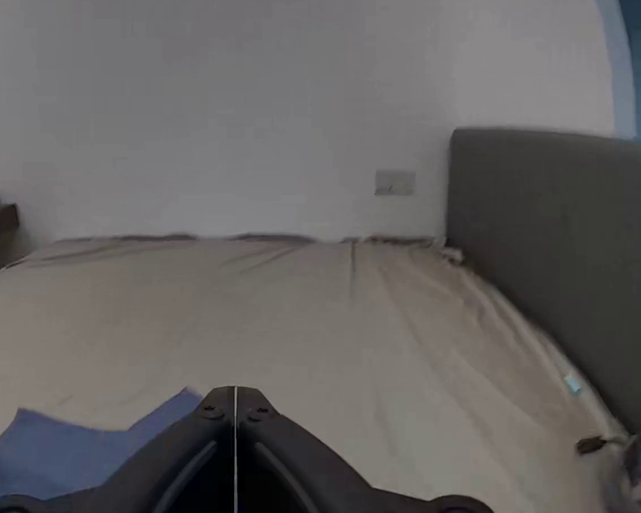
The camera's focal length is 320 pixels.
the point at (210, 128) distance to camera: 122.1 cm
measured depth of the point at (484, 265): 104.2 cm
closer one (the point at (21, 269), the point at (5, 400)): the point at (5, 400)
farthest of the point at (236, 283) and the point at (332, 167): the point at (332, 167)
the point at (392, 141) distance from viewpoint: 128.0 cm
spatial distance the point at (392, 141) to the point at (5, 400): 149.9 cm
